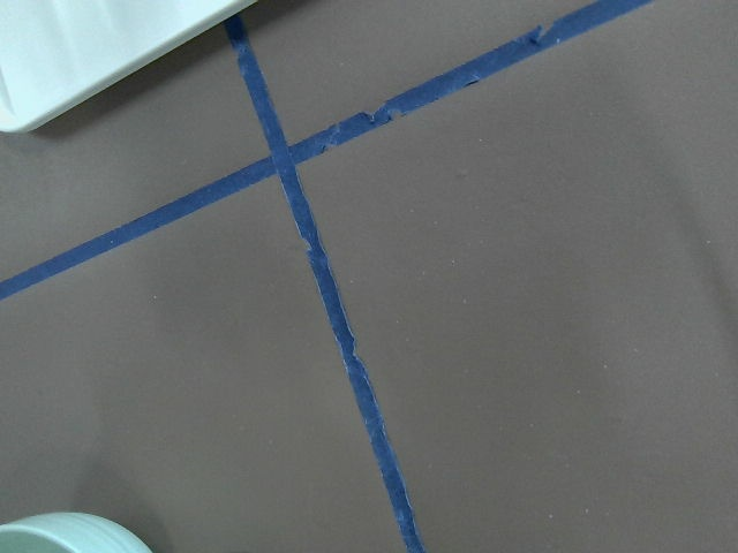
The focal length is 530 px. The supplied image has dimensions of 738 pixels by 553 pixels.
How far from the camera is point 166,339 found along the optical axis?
29.7 centimetres

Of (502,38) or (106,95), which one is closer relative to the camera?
(502,38)

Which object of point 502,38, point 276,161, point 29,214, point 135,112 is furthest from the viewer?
point 29,214

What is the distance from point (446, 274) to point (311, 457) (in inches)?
4.64

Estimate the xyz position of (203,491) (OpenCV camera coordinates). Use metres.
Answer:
(-0.092, 0.120, 0.295)

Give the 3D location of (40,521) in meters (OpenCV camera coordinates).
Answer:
(-0.164, 0.123, 0.264)

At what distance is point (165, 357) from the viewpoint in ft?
0.976

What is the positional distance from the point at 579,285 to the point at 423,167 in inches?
3.46

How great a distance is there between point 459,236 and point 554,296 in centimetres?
5.0

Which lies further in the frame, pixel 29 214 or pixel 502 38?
pixel 29 214

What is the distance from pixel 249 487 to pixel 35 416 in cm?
14.9

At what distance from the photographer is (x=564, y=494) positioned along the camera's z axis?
24.0 centimetres

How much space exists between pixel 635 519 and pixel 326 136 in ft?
0.738

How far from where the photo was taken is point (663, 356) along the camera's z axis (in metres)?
0.226

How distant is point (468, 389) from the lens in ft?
0.820

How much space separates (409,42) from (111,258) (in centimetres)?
20.2

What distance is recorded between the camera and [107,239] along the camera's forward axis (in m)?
0.305

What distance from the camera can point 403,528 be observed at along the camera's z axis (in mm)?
262

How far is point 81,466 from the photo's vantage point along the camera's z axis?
0.318 m

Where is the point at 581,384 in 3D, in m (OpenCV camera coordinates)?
(0.093, 0.048, 0.236)

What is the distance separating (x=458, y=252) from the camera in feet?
0.814

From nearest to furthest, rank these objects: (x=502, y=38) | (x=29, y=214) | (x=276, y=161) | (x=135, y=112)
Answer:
(x=502, y=38) < (x=276, y=161) < (x=135, y=112) < (x=29, y=214)

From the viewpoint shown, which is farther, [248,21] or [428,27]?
[248,21]
